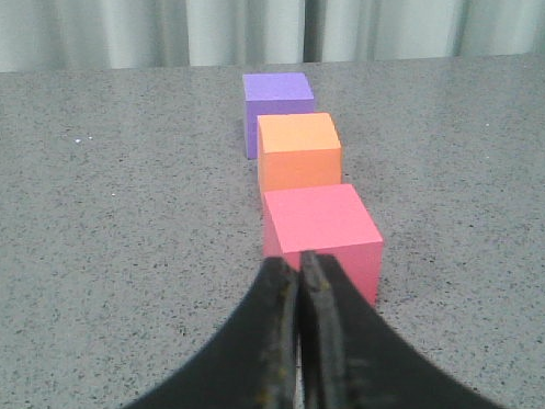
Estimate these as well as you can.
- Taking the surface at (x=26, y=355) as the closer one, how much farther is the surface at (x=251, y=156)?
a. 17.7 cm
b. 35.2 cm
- a.
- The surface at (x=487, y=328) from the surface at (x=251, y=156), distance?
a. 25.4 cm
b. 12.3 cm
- a.
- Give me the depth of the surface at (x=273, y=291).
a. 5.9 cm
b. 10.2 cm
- b.
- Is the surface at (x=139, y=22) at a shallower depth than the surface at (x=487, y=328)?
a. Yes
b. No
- b.
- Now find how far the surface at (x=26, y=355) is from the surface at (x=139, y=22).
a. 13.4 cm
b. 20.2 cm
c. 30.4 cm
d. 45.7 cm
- d.
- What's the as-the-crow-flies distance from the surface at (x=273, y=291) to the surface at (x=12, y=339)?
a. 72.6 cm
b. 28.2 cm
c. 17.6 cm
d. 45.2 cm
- b.
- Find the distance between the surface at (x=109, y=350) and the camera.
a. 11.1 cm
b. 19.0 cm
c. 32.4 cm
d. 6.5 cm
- c.
